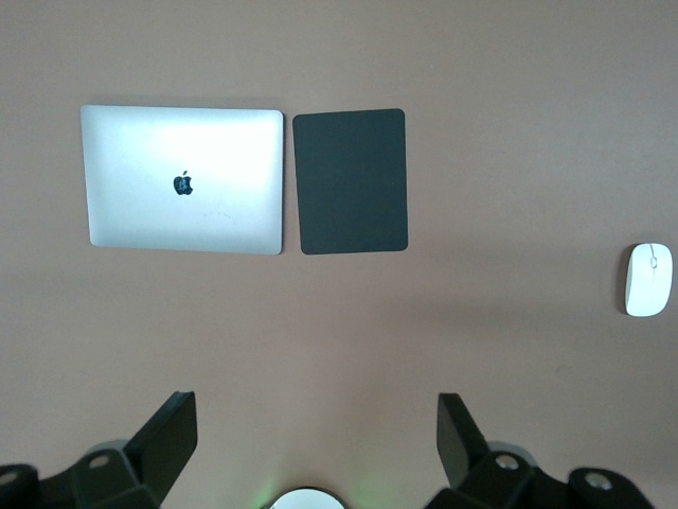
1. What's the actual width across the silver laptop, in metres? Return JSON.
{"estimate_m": 0.210}
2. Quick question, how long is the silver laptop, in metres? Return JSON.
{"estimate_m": 0.304}
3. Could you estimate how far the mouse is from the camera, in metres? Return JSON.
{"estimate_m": 0.598}
